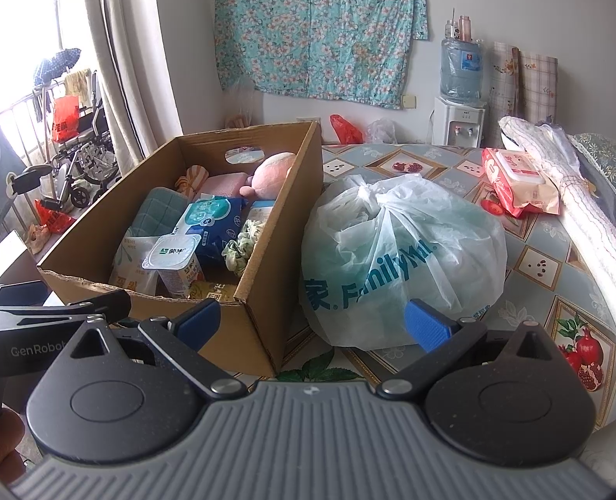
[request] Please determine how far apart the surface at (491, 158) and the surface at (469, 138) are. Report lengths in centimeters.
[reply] 127.2 cm
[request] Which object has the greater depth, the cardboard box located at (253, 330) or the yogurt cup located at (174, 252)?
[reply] the yogurt cup
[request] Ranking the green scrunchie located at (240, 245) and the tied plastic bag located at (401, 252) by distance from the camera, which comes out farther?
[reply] the green scrunchie
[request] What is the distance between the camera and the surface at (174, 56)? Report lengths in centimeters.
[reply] 117.7 cm
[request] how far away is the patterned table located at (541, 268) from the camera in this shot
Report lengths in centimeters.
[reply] 31.6 cm
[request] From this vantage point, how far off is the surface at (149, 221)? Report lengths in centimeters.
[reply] 38.4 cm
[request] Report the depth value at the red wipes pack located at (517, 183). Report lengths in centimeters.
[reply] 38.4 cm
